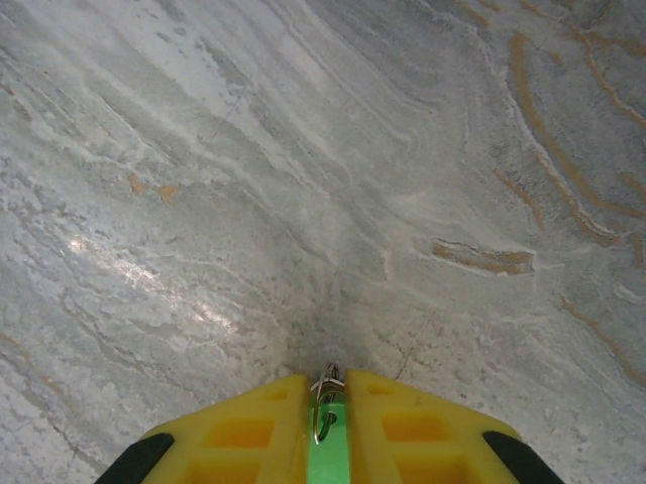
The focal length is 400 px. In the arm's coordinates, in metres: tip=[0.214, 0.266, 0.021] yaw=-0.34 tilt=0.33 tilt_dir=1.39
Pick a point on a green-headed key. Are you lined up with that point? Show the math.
Green-headed key: pixel (328, 448)
Going straight down, the gripper lands at: (329, 379)
Error right in the image ≈ 0.000 m
Error up in the image ≈ -0.020 m
Image right, in the arm's axes = (cos(yaw), sin(yaw)) = (cos(-0.34), sin(-0.34)) = (0.943, -0.333)
Image up, in the arm's axes = (-sin(yaw), cos(yaw)) = (0.333, 0.943)
Move = error right × image right + error up × image up = 0.000 × (0.943, -0.333) + (-0.020) × (0.333, 0.943) = (-0.007, -0.019) m
New position = tip + move = (0.214, 0.266) + (-0.007, -0.019) = (0.207, 0.247) m
Length of the move = √((-0.007)² + (-0.019)²) = 0.02025 m
Lined up (within 0.02 m)? 0.02025 ≥ 0.02, so no
